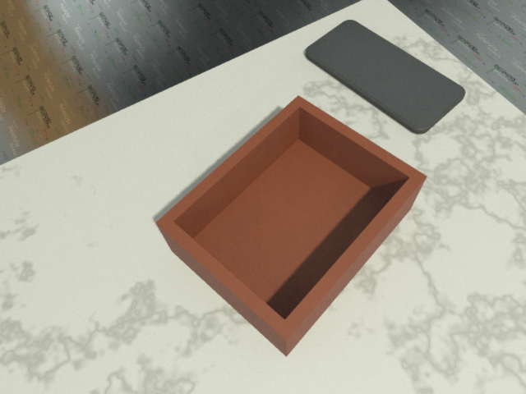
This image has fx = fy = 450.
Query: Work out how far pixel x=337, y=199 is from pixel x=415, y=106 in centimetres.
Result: 12 cm
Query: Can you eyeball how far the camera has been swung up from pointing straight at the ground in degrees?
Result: 30°
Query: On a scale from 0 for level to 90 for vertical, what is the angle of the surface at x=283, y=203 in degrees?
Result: 0°
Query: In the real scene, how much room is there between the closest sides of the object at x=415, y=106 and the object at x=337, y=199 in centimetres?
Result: 7 cm
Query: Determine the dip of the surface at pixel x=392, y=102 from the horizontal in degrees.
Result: 0°
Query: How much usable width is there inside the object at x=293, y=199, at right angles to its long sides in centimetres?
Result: 10 cm
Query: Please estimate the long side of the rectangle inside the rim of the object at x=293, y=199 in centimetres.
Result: 13 cm
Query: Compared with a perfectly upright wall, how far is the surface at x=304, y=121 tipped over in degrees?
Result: 0°
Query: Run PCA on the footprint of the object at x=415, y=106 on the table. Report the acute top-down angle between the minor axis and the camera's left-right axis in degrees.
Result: 38°
